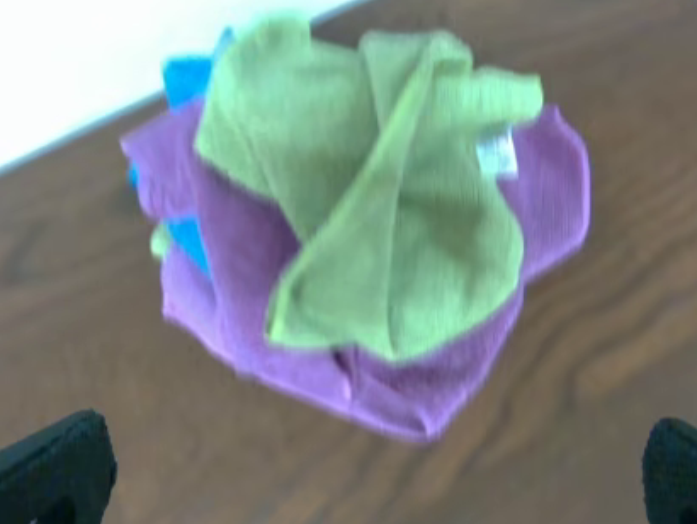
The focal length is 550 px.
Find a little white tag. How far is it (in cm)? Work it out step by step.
Pixel: (497, 155)
Endpoints: (492, 136), (500, 178)
Apparent size = sqrt((500 - 492)^2 + (178 - 136)^2) = 43 px
Actual size: about 2.3 cm
Depth = focal length * actual size / apparent size = 550 * 2.3 / 43 = 29.4 cm
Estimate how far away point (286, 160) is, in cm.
26.4
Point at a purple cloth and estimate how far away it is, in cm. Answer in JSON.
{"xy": [402, 400], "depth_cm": 29.3}
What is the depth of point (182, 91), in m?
0.36
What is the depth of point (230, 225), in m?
0.28
